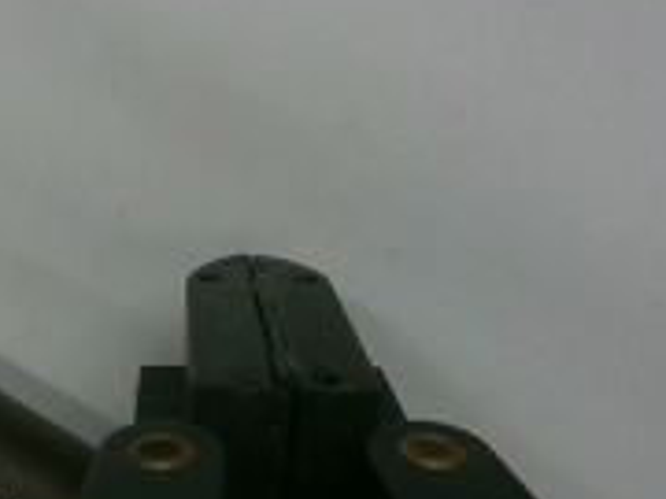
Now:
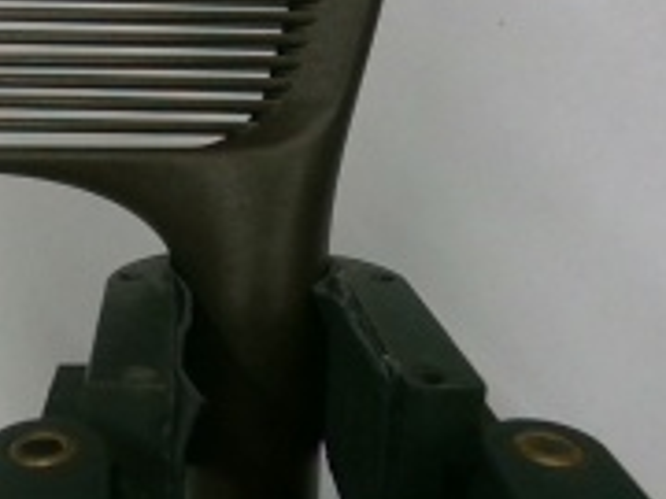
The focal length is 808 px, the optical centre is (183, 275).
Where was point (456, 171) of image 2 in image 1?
out of view
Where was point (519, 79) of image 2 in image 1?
out of view
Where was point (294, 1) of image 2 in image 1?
moved
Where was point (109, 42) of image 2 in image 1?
out of view
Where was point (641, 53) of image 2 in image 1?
out of view
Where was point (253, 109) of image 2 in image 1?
moved
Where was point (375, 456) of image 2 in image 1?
on the gripper
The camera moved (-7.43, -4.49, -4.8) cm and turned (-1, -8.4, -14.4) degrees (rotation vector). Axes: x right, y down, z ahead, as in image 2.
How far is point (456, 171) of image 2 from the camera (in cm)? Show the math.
Match in image 1: out of view, so can't triangulate
Depth ≈ 17.8 cm
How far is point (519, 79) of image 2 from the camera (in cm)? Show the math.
Match in image 1: out of view, so can't triangulate
Depth ≈ 18.4 cm
